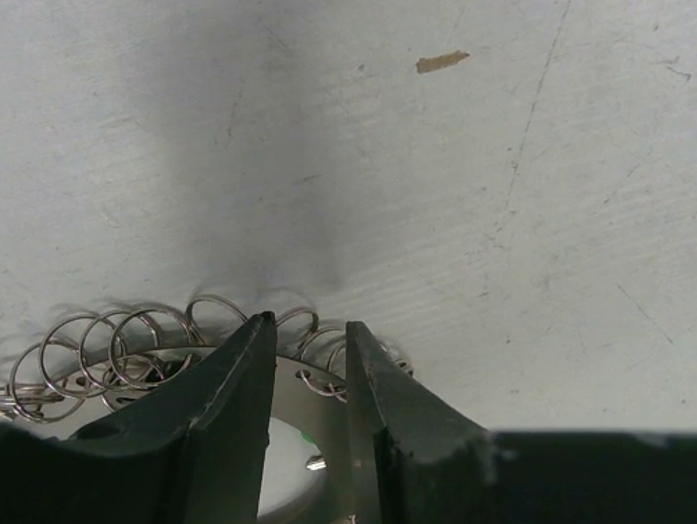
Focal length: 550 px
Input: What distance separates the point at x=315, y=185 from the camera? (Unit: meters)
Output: 0.142m
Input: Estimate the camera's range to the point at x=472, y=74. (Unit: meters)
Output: 0.133m
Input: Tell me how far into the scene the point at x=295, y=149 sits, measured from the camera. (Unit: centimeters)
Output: 13.5cm
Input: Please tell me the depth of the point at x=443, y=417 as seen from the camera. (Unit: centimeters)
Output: 8.3cm
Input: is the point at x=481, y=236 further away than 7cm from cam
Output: yes
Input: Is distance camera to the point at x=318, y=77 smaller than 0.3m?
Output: yes
